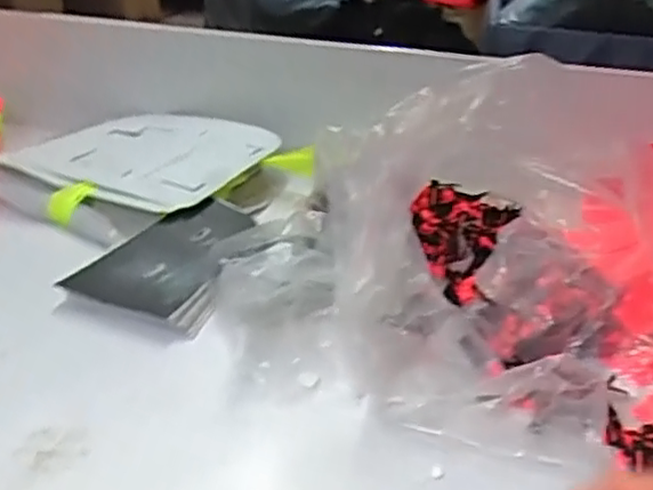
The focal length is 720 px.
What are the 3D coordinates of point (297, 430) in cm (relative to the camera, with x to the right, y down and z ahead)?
(-2.5, 16.0, 62.5)

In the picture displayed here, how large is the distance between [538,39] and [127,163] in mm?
2064

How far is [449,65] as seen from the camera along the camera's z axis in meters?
1.102

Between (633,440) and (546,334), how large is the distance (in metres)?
0.149

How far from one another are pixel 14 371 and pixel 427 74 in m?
0.739

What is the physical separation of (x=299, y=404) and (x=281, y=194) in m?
0.484

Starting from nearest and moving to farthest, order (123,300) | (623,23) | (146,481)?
(146,481)
(123,300)
(623,23)

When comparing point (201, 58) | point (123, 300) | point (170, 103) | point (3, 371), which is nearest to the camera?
point (3, 371)

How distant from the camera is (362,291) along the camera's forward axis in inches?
27.03

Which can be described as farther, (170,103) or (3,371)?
(170,103)

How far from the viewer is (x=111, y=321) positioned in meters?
0.765

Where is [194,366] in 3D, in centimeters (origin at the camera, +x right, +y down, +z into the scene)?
(-12.4, 11.4, 68.4)

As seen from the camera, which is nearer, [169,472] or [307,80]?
[169,472]

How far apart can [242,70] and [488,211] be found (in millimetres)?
461

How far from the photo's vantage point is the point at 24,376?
2.256 feet

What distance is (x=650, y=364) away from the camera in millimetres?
696

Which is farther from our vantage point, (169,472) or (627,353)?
(627,353)

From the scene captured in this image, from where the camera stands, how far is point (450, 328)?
2.297 ft

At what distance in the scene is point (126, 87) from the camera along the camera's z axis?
124.7 centimetres

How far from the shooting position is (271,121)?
4.159 feet

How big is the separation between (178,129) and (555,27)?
1650 mm

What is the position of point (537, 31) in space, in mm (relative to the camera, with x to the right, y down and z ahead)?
(776, -787, 2625)

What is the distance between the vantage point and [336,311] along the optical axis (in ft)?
2.412
